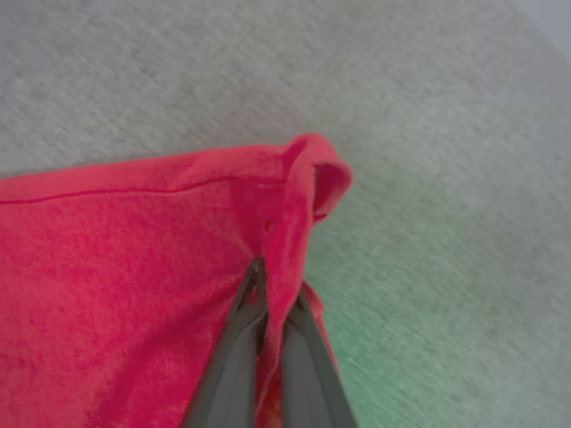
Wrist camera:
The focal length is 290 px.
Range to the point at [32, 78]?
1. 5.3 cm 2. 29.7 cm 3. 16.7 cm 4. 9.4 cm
4

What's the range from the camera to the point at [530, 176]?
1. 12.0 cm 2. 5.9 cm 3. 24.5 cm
1

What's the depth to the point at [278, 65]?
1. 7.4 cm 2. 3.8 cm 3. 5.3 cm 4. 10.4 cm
4

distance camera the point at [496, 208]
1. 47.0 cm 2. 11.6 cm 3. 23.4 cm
2

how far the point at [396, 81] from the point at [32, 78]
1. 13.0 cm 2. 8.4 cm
1

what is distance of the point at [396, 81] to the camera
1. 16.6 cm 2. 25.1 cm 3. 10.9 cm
3

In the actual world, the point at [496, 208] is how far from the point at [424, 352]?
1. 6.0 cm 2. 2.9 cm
1

